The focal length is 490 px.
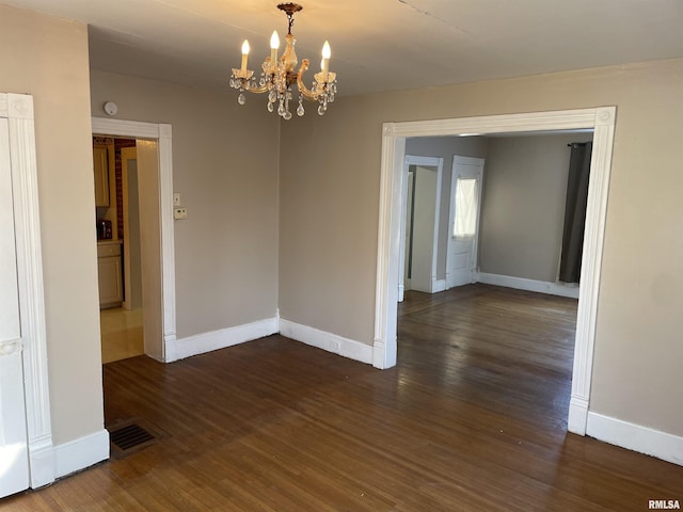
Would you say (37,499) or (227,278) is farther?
(227,278)

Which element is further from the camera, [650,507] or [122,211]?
[122,211]

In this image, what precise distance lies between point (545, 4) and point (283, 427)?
116 inches

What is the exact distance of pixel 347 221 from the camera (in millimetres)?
4754

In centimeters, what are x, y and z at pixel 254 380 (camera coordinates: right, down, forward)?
(-75, 108, 427)

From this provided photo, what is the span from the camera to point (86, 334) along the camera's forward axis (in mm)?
2848

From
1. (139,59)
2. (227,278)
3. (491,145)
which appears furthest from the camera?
(491,145)

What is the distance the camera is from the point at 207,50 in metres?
3.10

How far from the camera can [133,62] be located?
3.51 meters

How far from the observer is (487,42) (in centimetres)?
276

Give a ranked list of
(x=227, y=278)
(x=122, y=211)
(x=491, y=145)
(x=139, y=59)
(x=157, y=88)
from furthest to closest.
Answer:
(x=491, y=145) → (x=122, y=211) → (x=227, y=278) → (x=157, y=88) → (x=139, y=59)

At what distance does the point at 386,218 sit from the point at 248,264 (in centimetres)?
163

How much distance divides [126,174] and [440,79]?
13.6 feet

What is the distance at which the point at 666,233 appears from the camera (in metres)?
3.04

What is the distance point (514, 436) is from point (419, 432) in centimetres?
65

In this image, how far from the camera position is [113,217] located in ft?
21.3

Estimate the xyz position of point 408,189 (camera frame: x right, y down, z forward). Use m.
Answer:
(1.09, -1.09, 8.07)

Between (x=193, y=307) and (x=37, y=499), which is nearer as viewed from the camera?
(x=37, y=499)

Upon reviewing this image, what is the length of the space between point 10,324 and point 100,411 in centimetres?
76

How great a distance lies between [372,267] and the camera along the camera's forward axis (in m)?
4.59

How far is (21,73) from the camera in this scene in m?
2.48

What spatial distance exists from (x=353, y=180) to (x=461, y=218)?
413 cm

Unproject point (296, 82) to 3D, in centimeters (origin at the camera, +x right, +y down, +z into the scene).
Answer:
(-21, -79, 223)
